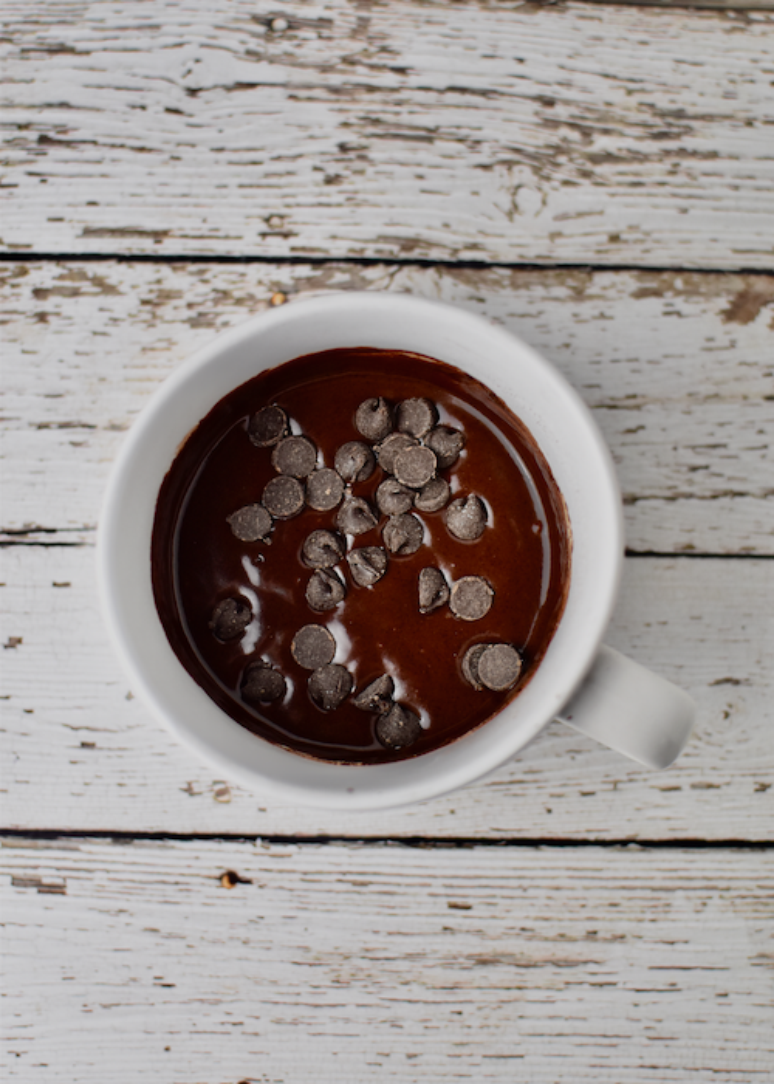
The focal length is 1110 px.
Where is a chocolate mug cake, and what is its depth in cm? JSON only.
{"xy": [359, 555], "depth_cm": 24.3}
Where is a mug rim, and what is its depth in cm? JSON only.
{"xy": [232, 742], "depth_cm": 22.3}
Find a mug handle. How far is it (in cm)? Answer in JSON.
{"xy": [632, 710], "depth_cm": 20.7}
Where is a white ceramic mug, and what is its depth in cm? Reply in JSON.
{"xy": [571, 646], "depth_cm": 21.4}
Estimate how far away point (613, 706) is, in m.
0.208
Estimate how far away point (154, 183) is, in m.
0.272
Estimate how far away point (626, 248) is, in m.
0.273
